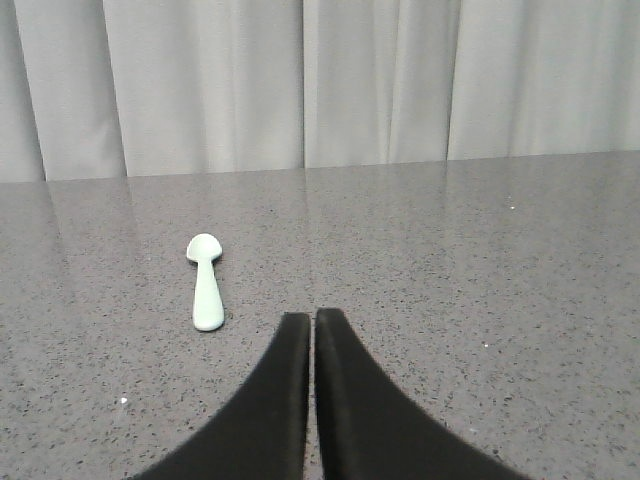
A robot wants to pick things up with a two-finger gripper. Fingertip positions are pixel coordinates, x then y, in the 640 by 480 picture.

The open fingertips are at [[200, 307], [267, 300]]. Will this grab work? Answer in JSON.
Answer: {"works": false, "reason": "finger_hits_object"}

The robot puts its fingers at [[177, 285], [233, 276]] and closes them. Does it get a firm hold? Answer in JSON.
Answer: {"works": true}

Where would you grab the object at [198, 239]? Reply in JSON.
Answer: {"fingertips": [[184, 284], [227, 277]]}

